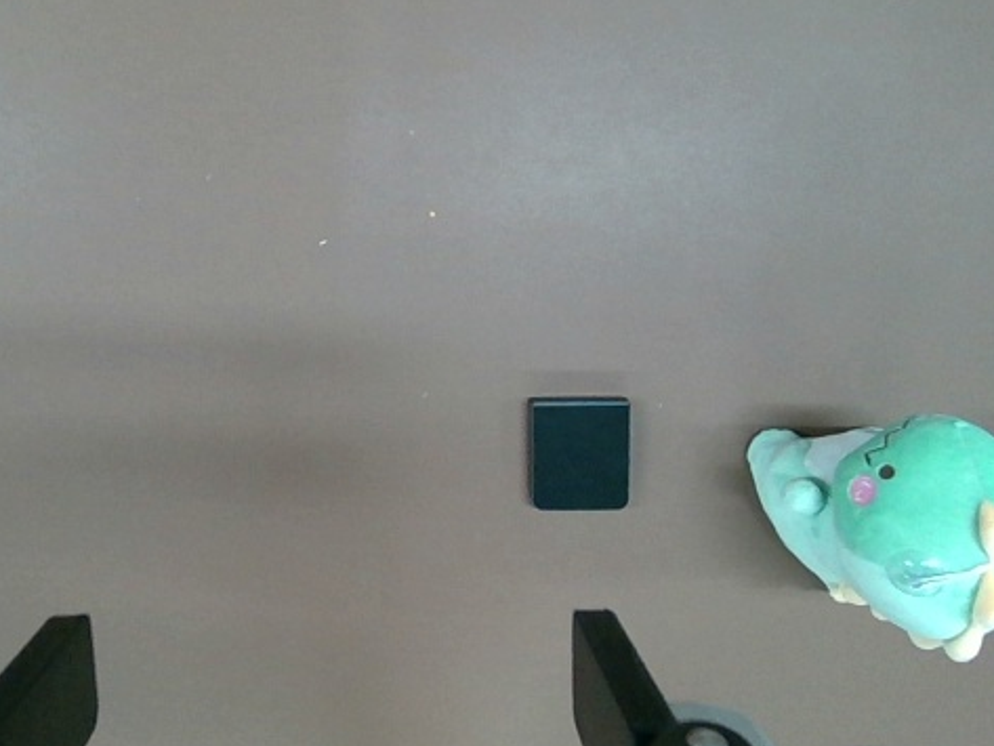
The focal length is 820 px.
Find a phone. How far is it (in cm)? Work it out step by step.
Location: (581, 452)
Edges: (578, 398), (578, 509)
Size in pixels = 509 - 398 = 111 px
Physical size ≈ 8.4 cm
Distance = focal length * physical size / size in pixels = 820 * 8.4 / 111 = 62.1 cm
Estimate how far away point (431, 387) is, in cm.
61.5
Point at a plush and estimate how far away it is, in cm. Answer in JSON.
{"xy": [908, 530], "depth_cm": 43.5}
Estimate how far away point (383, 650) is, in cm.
64.5
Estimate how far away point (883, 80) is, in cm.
56.2
